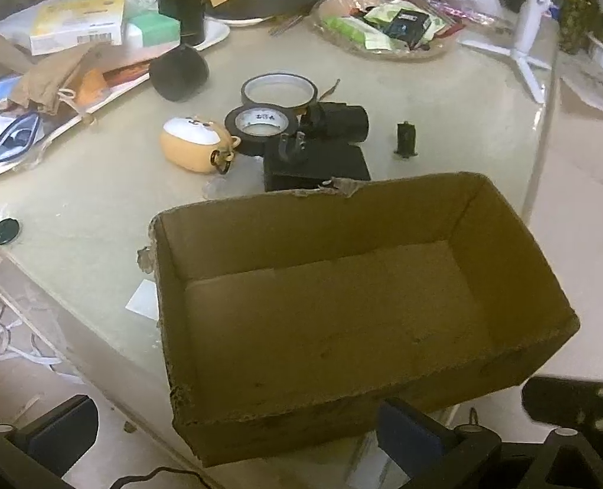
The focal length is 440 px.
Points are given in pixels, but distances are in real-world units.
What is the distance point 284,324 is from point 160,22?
0.44 m

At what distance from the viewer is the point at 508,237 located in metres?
0.28

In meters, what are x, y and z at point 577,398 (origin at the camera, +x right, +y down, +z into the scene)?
(0.100, 0.049, 0.126)

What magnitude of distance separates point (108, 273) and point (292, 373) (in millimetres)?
161

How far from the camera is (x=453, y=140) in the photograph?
18.74 inches

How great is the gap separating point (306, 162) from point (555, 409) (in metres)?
0.27

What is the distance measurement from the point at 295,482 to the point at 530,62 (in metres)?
0.75

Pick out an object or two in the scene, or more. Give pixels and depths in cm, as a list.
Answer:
- table (100, 214): 35.3 cm
- empty cardboard box (336, 314): 29.7 cm
- flat black block (316, 167): 36.1 cm
- black cylinder (339, 121): 40.8 cm
- tan round toy (196, 141): 36.2 cm

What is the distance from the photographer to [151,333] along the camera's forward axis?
0.28 metres

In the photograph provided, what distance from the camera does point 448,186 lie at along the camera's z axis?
0.30 m

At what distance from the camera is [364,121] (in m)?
0.42

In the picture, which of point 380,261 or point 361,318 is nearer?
point 361,318

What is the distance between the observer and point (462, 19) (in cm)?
73.2

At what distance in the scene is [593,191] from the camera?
4.098 feet

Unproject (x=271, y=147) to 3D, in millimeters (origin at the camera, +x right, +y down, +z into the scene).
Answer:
(-24, -83, 369)

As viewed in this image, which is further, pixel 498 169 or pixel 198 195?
pixel 498 169

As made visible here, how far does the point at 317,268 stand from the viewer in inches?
12.59

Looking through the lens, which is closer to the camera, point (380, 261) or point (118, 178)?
point (380, 261)
